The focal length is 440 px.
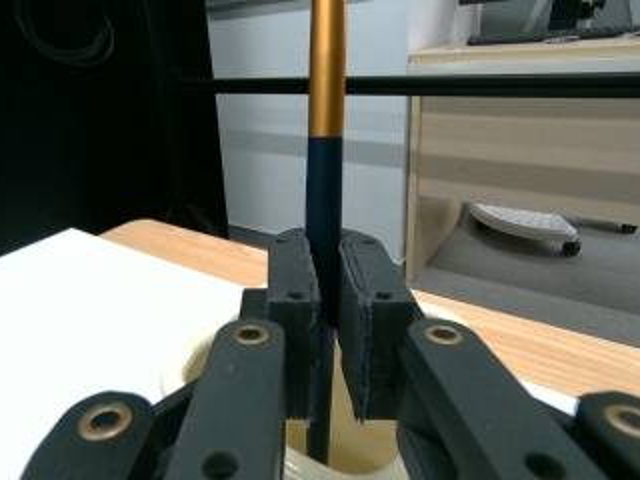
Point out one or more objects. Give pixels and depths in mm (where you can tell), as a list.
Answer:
- cup (193, 369)
- stick (325, 99): 93 mm

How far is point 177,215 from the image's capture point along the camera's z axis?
145.9cm

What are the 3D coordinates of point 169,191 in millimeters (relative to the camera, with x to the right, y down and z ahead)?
(-517, -167, 1447)

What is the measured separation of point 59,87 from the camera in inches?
46.70

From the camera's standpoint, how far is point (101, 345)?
0.31m

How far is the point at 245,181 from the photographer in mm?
1734

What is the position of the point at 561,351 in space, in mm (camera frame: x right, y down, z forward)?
(167, 77, 315)

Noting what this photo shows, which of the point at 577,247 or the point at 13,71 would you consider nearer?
the point at 13,71

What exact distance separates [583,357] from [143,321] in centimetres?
32.1

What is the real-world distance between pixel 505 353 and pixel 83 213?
4.406ft

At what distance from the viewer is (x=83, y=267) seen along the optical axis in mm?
420

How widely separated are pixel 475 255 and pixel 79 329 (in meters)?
1.58

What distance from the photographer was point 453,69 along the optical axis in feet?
3.78

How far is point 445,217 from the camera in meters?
1.74

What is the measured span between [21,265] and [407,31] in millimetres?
1096

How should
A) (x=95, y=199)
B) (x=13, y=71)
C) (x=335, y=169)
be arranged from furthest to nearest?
(x=95, y=199) → (x=13, y=71) → (x=335, y=169)

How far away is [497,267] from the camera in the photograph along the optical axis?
63.78 inches

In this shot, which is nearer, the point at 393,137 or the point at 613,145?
the point at 613,145
